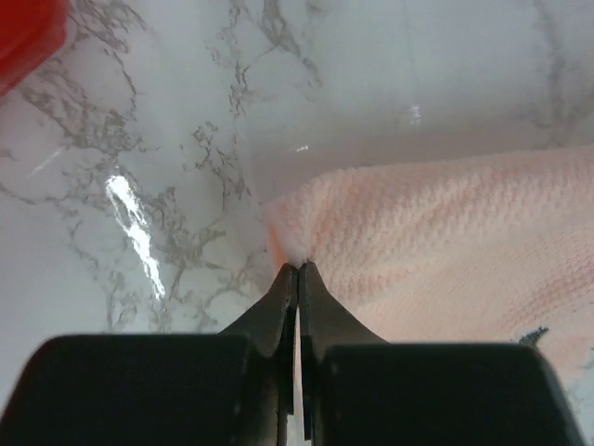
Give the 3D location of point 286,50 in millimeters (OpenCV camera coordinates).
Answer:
(-8, -86, 180)

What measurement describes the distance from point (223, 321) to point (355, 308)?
0.077 metres

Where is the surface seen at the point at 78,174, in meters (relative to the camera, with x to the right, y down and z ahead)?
(-0.105, -0.023, 0.169)

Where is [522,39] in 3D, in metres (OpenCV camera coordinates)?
(0.131, -0.110, 0.215)

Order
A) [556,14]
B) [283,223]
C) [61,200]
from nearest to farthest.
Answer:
[283,223]
[61,200]
[556,14]

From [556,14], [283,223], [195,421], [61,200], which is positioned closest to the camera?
[195,421]

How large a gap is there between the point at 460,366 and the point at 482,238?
171 mm

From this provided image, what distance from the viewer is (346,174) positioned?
0.165 meters

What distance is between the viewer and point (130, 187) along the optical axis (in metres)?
0.177

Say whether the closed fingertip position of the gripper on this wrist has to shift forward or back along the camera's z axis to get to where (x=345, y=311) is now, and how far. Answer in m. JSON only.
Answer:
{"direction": "back", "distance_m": 0.057}

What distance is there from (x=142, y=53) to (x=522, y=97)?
220mm

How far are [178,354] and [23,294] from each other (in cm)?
19.2

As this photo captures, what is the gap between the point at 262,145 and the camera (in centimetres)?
18.9

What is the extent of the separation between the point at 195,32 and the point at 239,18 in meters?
0.022

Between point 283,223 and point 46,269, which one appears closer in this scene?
point 283,223

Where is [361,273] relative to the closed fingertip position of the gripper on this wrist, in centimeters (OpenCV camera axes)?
(3.0, 0.5, 2.7)

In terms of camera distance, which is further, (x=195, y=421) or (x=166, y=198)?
(x=166, y=198)

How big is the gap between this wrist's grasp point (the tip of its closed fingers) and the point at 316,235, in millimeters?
18

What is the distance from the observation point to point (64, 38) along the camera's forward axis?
0.153 meters

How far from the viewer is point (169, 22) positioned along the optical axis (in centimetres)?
16.3

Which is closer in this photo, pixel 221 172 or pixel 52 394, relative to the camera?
pixel 52 394

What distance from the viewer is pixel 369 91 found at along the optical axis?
19.7cm

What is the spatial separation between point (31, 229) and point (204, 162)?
87 mm

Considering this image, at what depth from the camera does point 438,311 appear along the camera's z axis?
9.15 inches

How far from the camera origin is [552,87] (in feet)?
0.754

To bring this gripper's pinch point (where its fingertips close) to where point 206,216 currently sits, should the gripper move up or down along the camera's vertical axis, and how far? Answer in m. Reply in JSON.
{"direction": "up", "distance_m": 0.023}

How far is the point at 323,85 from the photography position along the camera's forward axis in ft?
0.622
